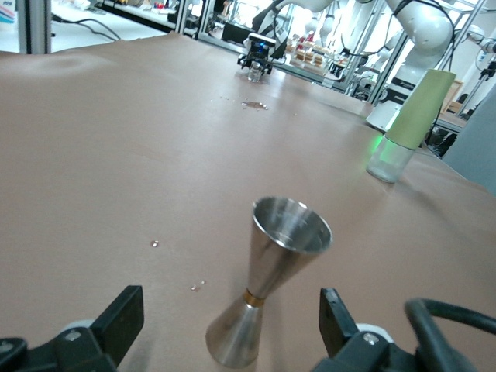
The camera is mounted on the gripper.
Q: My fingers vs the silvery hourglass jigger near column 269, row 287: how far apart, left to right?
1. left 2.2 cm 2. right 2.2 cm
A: 2
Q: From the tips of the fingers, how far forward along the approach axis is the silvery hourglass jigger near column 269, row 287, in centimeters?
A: 1.9 cm
